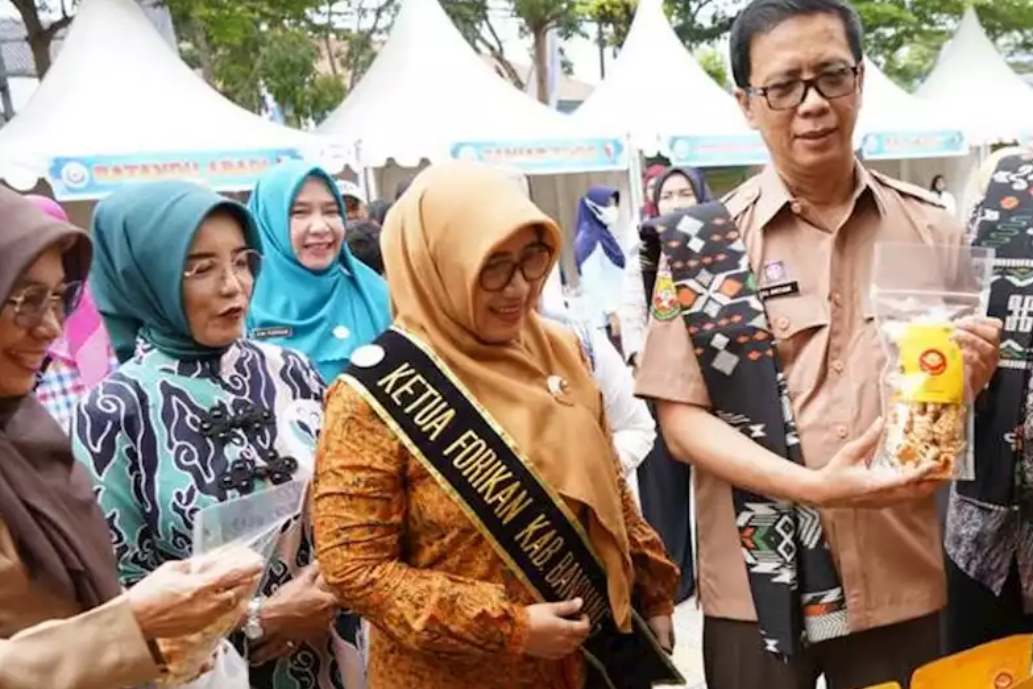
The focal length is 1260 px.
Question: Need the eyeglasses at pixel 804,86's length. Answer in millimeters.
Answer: It measures roughly 127 mm.

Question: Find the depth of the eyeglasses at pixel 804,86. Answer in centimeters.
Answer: 146.2 cm from the camera.

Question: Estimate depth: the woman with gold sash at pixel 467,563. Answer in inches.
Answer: About 57.4 in from the camera.

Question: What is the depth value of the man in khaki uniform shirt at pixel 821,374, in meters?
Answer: It's 1.536 m away.

